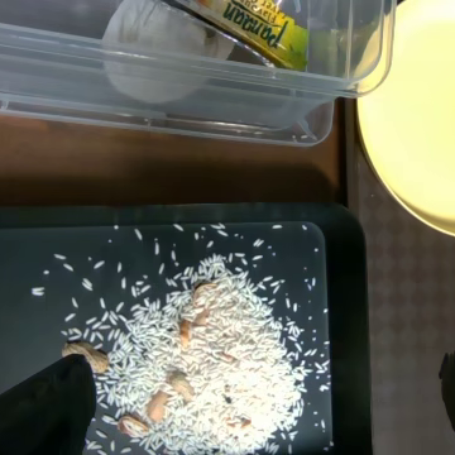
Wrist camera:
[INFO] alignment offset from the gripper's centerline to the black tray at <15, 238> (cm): left: 15, then down: 4
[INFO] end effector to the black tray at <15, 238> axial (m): 0.14
